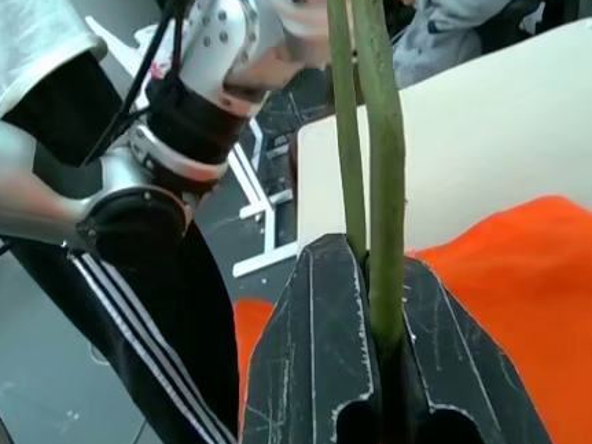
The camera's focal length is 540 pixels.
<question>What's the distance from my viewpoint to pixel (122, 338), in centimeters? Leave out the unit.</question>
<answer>78.8</answer>
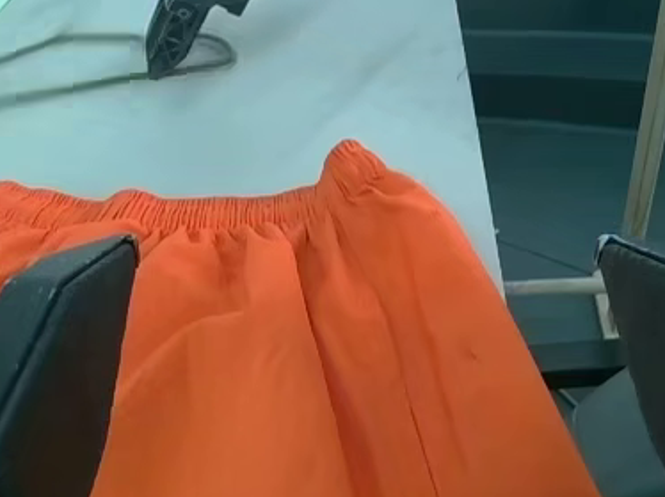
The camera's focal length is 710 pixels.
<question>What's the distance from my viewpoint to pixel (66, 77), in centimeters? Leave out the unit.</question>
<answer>48.1</answer>
